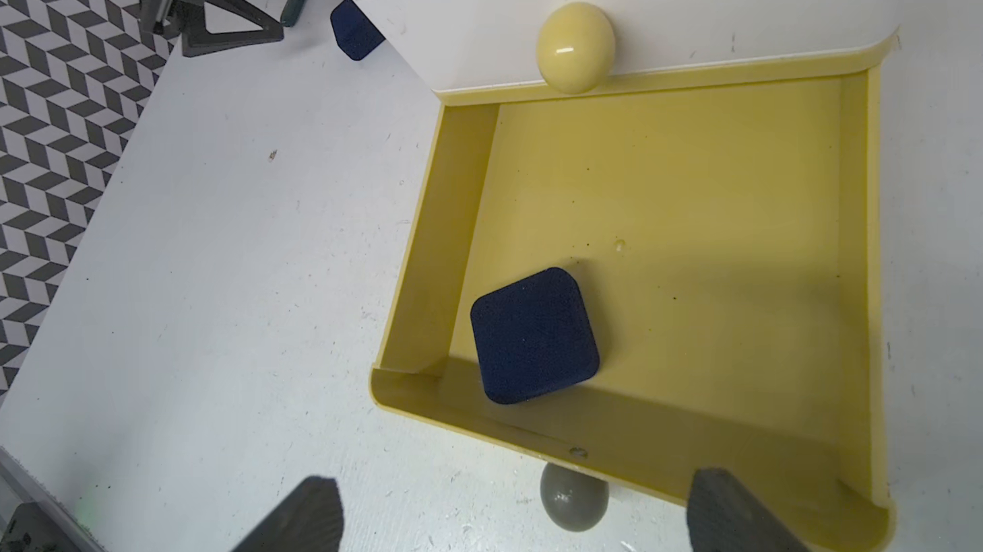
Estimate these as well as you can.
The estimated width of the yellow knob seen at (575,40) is 2.7 cm.
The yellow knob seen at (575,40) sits 15.5 cm from the camera.
